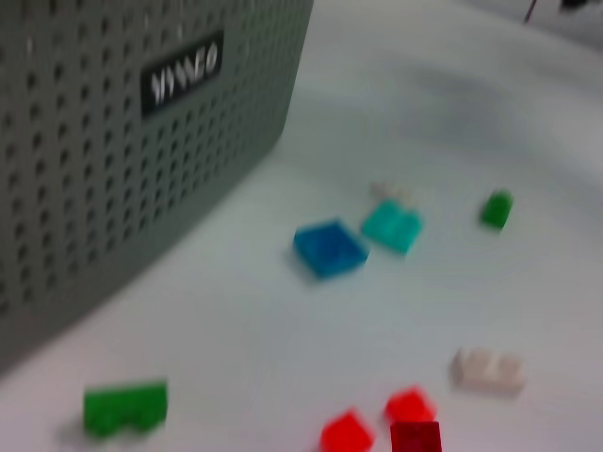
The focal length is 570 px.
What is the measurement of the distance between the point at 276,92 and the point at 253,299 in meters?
0.136

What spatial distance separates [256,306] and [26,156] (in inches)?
5.56

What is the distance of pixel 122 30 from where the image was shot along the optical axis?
198 millimetres

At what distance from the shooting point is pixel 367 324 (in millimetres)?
301

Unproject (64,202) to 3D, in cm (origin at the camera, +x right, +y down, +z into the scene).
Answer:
(-8.5, -1.0, 21.2)

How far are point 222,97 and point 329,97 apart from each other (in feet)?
0.760

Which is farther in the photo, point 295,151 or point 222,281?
point 295,151

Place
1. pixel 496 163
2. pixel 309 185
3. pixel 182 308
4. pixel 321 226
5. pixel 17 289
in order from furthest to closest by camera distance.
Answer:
pixel 496 163, pixel 309 185, pixel 321 226, pixel 182 308, pixel 17 289

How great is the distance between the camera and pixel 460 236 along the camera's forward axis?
38.0cm

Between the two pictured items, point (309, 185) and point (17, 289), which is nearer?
point (17, 289)

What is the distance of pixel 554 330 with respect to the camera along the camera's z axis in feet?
1.073

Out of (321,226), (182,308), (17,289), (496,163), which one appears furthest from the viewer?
(496,163)

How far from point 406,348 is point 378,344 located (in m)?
0.015

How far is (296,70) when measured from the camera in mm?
378

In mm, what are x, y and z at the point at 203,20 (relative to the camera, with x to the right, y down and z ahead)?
(-38, -87, 239)

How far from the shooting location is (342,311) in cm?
30.5

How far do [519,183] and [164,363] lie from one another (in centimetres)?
32.1

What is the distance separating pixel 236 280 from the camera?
0.306 m

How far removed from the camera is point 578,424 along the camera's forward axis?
0.913ft

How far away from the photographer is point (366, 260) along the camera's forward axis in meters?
0.341

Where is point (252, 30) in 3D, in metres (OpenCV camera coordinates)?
(-0.021, -0.099, 0.286)
